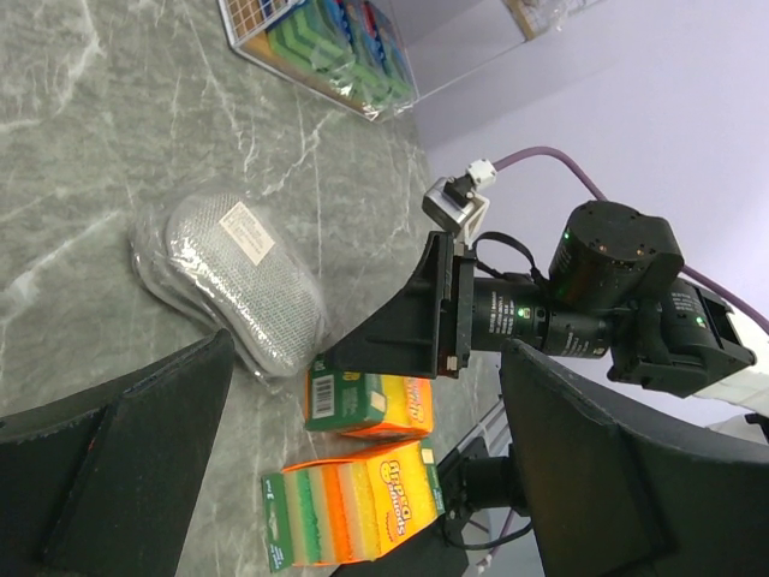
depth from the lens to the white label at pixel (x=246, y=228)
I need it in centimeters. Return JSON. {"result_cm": 33.5}
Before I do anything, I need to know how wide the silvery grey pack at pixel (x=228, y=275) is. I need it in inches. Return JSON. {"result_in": 3.5}
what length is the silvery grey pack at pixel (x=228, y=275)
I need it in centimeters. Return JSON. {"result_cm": 15.6}
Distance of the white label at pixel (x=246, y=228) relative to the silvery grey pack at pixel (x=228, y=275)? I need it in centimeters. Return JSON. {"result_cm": 4.1}
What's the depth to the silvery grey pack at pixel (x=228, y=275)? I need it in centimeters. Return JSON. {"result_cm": 31.3}
